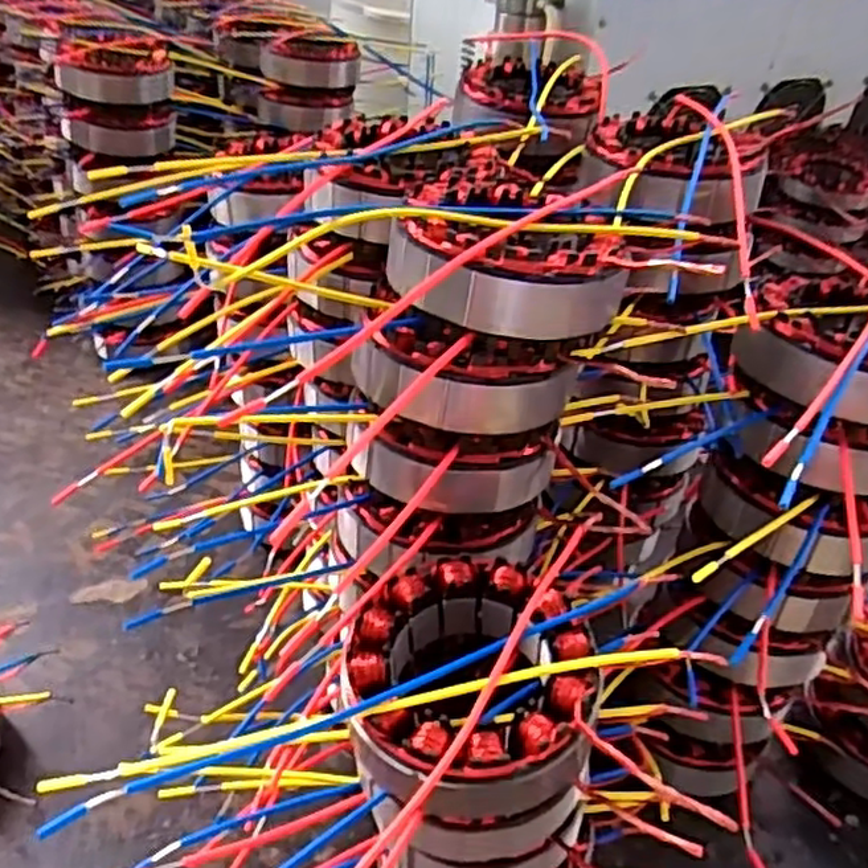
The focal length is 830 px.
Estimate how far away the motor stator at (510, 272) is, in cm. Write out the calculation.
Edges: (394, 224), (624, 295)
True span ≈ 9.0 cm
Span in the image = sqrt((624 - 394)^2 + (295 - 224)^2) = 241 px
Depth = focal length * true span / span in the image = 830 * 9.0 / 241 = 31.0 cm
